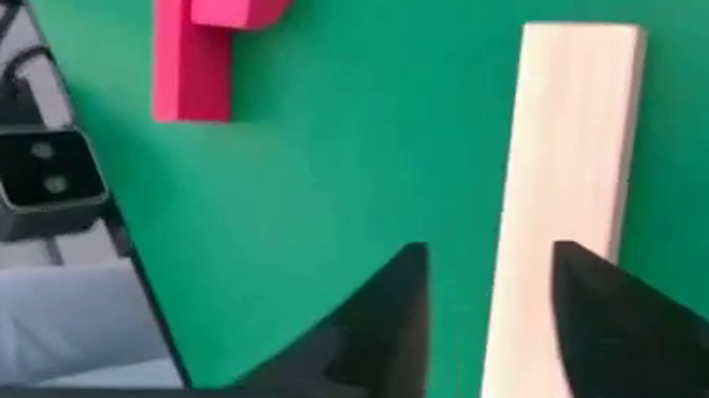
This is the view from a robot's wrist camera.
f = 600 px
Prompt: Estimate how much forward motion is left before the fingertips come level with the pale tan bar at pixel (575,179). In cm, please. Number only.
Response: 5.3

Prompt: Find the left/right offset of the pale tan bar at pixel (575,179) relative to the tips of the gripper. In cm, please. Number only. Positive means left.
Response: -2.8

